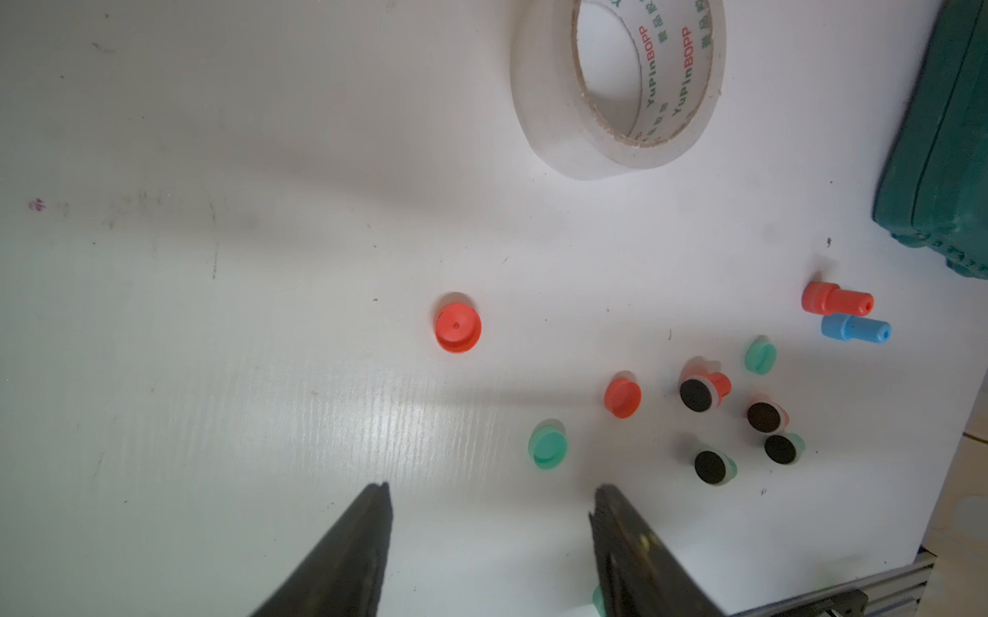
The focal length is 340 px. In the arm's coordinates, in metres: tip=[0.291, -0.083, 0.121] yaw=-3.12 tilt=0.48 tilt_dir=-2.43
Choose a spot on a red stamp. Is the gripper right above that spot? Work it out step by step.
Red stamp: at (832, 298)
Spot straight below the gripper: (421, 371)
Gap right in the image: about 0.334 m
Gap up in the image: about 0.023 m
Image right, in the arm's axes = (cos(yaw), sin(yaw)) = (cos(-3.12), sin(-3.12)) = (-1.000, -0.022)
Image up, in the arm's axes = (-sin(yaw), cos(yaw)) = (0.022, -1.000)
Move = gap right * image right + gap up * image up = 0.334 * (-1.000, -0.022) + 0.023 * (0.022, -1.000) = (-0.333, -0.030) m
Goal = tip + move = (0.291, -0.083) + (-0.333, -0.030) = (-0.042, -0.113) m
Length of the move = sqrt((-0.333)^2 + (-0.030)^2) = 0.334 m
Lined up (within 0.02 m)? 0.334 >= 0.02, so no
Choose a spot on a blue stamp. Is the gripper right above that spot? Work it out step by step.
Blue stamp: at (854, 327)
Spot straight below the gripper: (421, 371)
Gap right in the image: about 0.367 m
Gap up in the image: about -0.002 m
Image right, in the arm's axes = (cos(yaw), sin(yaw)) = (cos(-3.12), sin(-3.12)) = (-1.000, -0.022)
Image up, in the arm's axes = (-sin(yaw), cos(yaw)) = (0.022, -1.000)
Move = gap right * image right + gap up * image up = 0.367 * (-1.000, -0.022) + (-0.002) * (0.022, -1.000) = (-0.367, -0.006) m
Goal = tip + move = (0.291, -0.083) + (-0.367, -0.006) = (-0.076, -0.089) m
Length of the move = sqrt((-0.367)^2 + (-0.006)^2) = 0.367 m
Lined up (within 0.02 m)? 0.367 >= 0.02, so no
